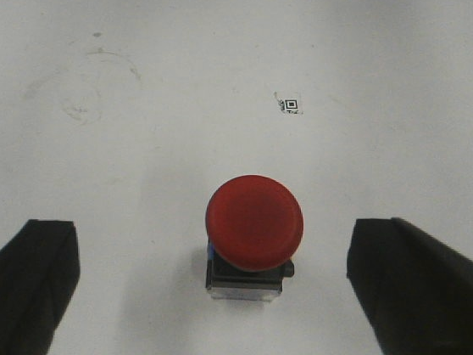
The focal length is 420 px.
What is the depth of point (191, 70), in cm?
29.7
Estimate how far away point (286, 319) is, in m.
0.217
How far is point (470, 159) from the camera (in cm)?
26.2
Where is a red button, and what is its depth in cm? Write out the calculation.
Pixel: (254, 218)
Opposite edges: (219, 188), (289, 257)
Size in pixels = √((289 - 219)² + (257 - 188)²) = 98 px
Real size ≈ 3.8 cm
Depth = focal length · real size / size in pixels = 420 · 3.8 / 98 = 16.3 cm
